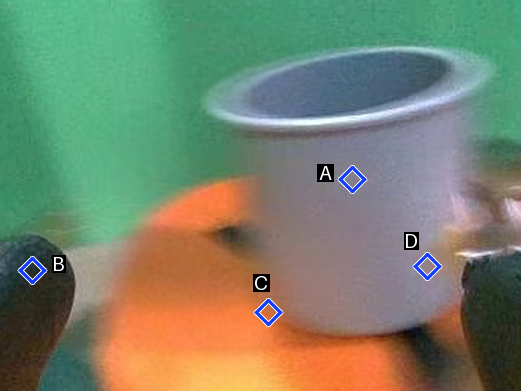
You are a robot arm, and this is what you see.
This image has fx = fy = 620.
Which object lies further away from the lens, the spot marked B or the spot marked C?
spot marked C
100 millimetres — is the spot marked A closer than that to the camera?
no
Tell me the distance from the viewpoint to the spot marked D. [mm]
189
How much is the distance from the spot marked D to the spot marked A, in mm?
38
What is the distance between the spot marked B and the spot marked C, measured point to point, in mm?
142
